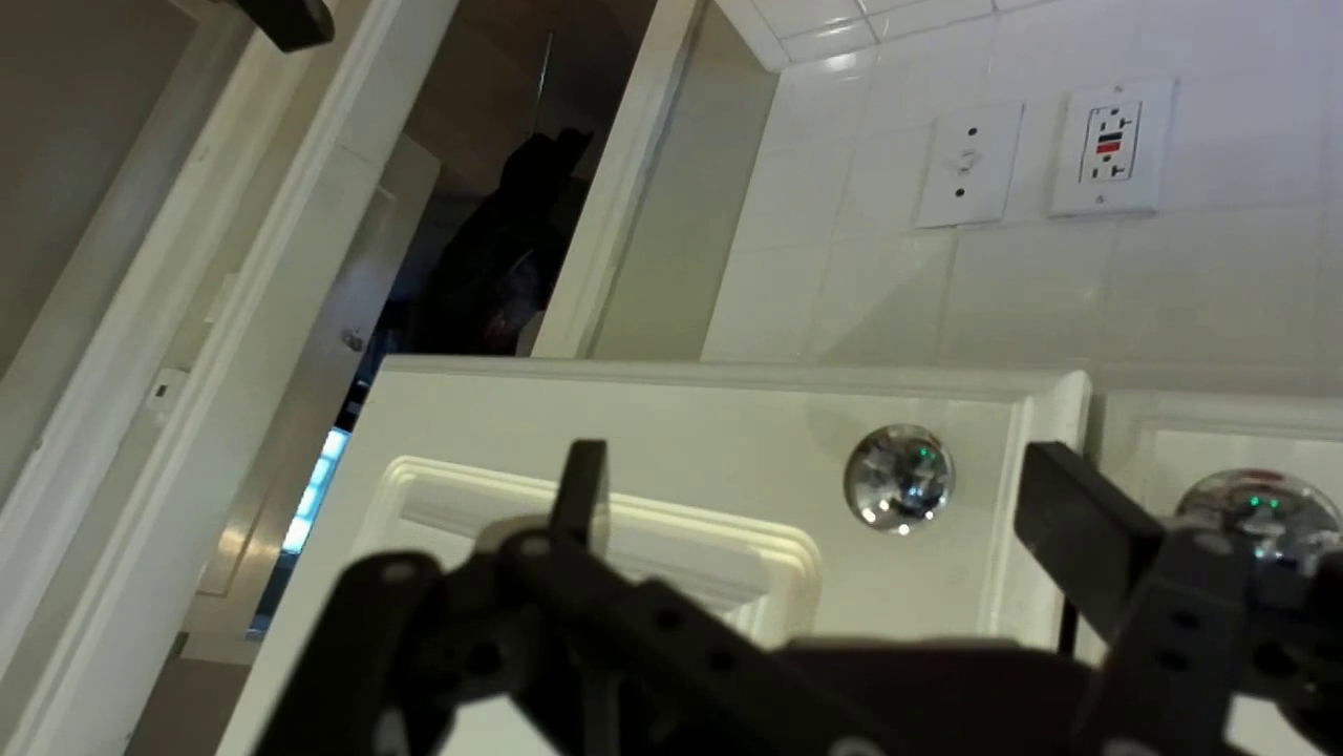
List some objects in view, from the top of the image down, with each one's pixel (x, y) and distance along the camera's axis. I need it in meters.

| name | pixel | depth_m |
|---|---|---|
| white electrical outlet | [1111, 156] | 0.578 |
| white light switch | [968, 176] | 0.645 |
| white door | [1153, 446] | 0.203 |
| clear glass knob | [897, 478] | 0.212 |
| white cabinet door | [725, 481] | 0.265 |
| clear glass knob | [1291, 522] | 0.170 |
| white door | [216, 625] | 2.685 |

